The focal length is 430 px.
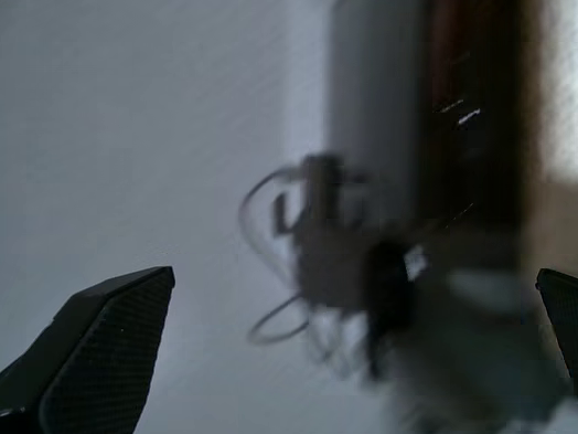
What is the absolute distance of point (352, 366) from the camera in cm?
59.9

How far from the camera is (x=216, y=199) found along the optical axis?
2.032 feet

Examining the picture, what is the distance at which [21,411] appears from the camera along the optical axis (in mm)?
58

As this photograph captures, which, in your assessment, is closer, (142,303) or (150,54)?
(142,303)

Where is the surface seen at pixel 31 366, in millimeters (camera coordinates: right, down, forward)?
(-41, 24, 68)

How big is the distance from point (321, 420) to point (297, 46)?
52.8 cm

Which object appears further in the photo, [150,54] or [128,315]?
[150,54]

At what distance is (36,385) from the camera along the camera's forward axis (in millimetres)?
62

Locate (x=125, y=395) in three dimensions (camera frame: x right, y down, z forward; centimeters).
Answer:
(-3.3, 3.6, 8.6)

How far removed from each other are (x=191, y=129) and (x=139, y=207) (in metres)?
0.135

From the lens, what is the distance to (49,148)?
652 mm

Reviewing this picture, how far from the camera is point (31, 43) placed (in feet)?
2.150

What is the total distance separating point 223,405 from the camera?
61.8cm

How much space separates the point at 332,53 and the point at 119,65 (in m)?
0.305

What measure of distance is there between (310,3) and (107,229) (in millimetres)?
429

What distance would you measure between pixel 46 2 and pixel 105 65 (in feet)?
0.421

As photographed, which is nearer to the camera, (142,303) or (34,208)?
(142,303)

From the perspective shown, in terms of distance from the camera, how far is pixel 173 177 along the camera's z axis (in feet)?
2.058

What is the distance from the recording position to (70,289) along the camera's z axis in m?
0.647

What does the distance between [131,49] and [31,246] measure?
32.8cm

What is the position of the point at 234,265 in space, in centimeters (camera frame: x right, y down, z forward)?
(-7.7, 7.0, 61.6)
